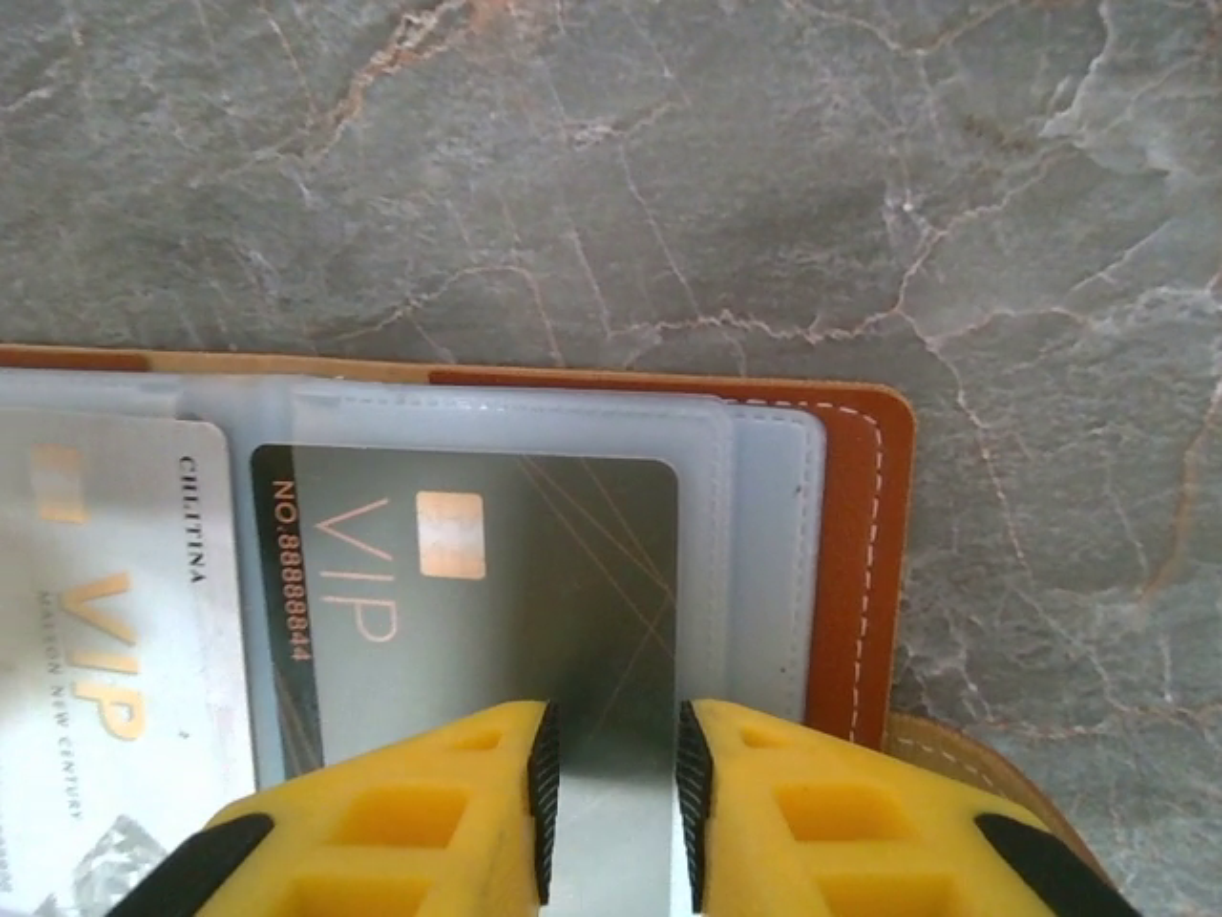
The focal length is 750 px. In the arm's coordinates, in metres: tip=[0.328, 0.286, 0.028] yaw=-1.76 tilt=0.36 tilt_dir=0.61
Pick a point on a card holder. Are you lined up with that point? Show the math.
Card holder: at (860, 554)
Going straight down, the gripper lands at: (621, 733)
Offset right in the picture ≈ 0.027 m
Offset up in the picture ≈ 0.024 m
Picture right, in the arm's axes = (cos(yaw), sin(yaw)) = (cos(-1.76), sin(-1.76)) = (-0.188, -0.982)
Picture up, in the arm's axes = (-sin(yaw), cos(yaw)) = (0.982, -0.188)
Move = offset right × picture right + offset up × picture up = 0.027 × (-0.188, -0.982) + 0.024 × (0.982, -0.188) = (0.018, -0.031) m
New position = tip + move = (0.328, 0.286) + (0.018, -0.031) = (0.346, 0.255) m
Distance to move = √(0.018² + (-0.031)²) = 0.036 m
Lined up (within 0.02 m)? 0.036 ≥ 0.02, so no
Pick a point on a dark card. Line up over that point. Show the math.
Dark card: at (516, 574)
Going straight down, the gripper lands at: (621, 733)
Offset right in the picture ≈ -0.012 m
Offset up in the picture ≈ 0.020 m
Picture right, in the arm's axes = (cos(yaw), sin(yaw)) = (cos(-1.76), sin(-1.76)) = (-0.188, -0.982)
Picture up, in the arm's axes = (-sin(yaw), cos(yaw)) = (0.982, -0.188)
Move = offset right × picture right + offset up × picture up = -0.012 × (-0.188, -0.982) + 0.020 × (0.982, -0.188) = (0.022, 0.008) m
New position = tip + move = (0.328, 0.286) + (0.022, 0.008) = (0.350, 0.294) m
Distance to move = √(0.022² + 0.008²) = 0.023 m
Already lined up (within 0.02 m)? 0.023 ≥ 0.02, so no
